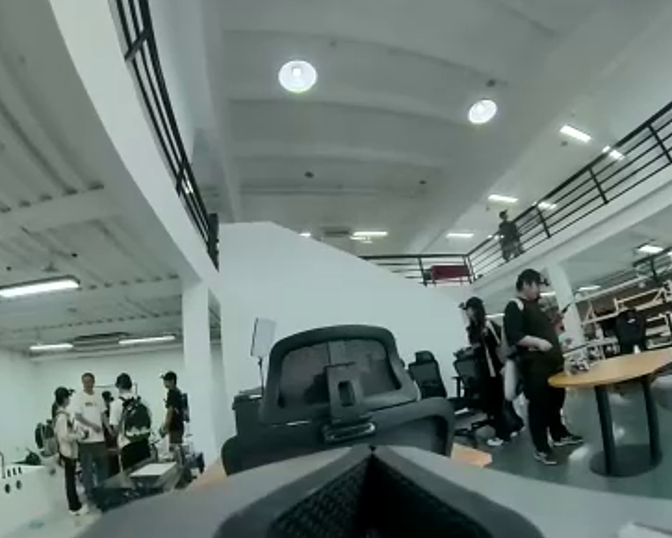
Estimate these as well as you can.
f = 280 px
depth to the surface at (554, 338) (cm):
180
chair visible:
yes
